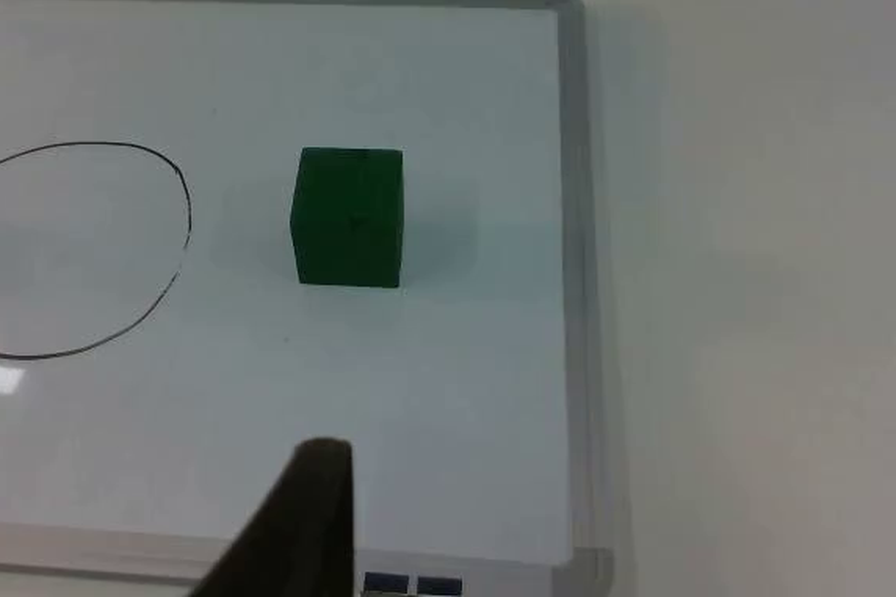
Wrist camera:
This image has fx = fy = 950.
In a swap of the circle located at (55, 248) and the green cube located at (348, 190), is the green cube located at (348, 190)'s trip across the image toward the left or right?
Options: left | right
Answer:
left
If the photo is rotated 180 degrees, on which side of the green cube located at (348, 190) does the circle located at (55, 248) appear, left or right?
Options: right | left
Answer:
right
